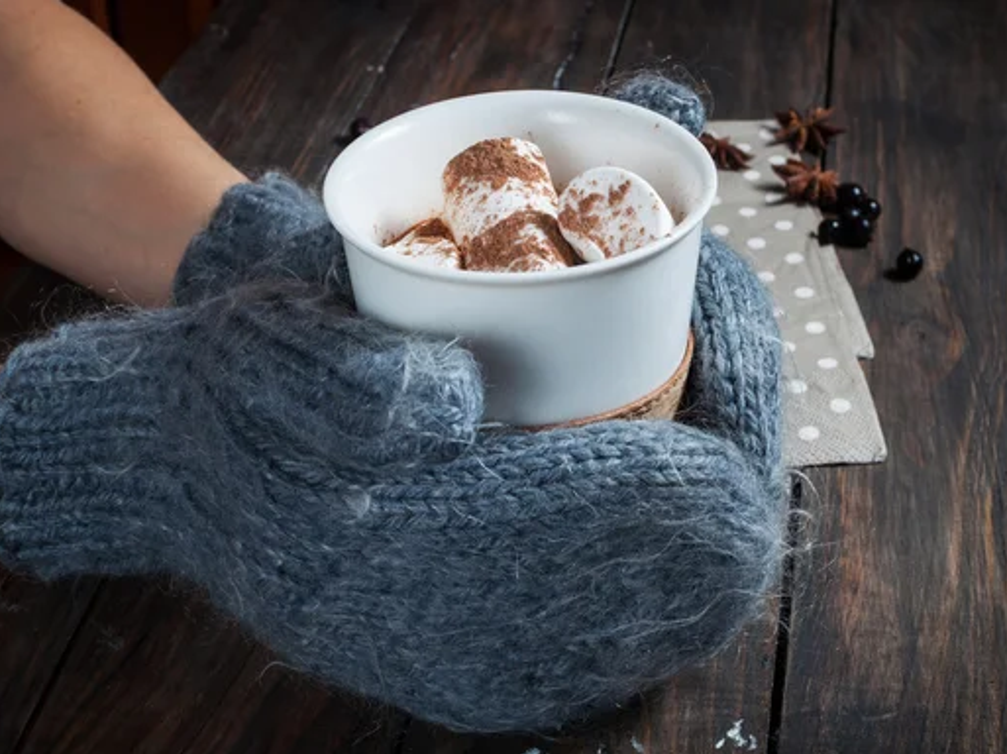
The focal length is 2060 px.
I'm curious how wide the white ceramic cup is.
10.8 centimeters

Is the marshmallow seen at (x=505, y=207) more than 5 centimeters wide, edge to edge? Return a boolean.
False

How far is the knitted mitten seen at (x=385, y=517) from where the picture was taken?
55.4 centimeters

Camera distance of the white ceramic cup?
55.1 centimeters

Please determine how far apart the marshmallow seen at (x=505, y=207) and the polka dot napkin seen at (x=799, y=309) are.
24.7 centimeters

Which one is farther, camera-wise: the marshmallow seen at (x=505, y=207) or the polka dot napkin seen at (x=799, y=309)?
The polka dot napkin

